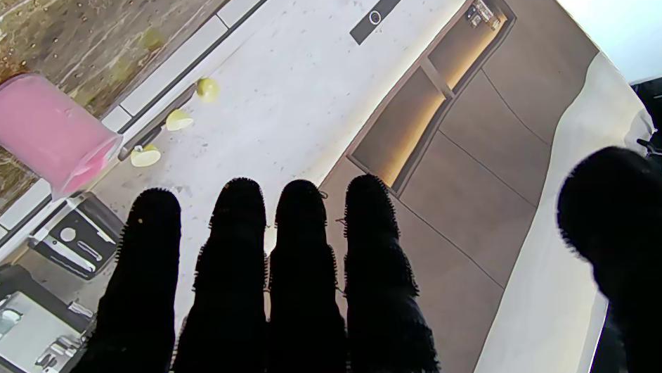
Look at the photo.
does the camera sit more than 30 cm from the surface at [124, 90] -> yes
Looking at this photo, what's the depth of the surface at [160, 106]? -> approx. 63.2 cm
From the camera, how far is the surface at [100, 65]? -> approx. 37.3 cm
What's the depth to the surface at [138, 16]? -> approx. 35.8 cm
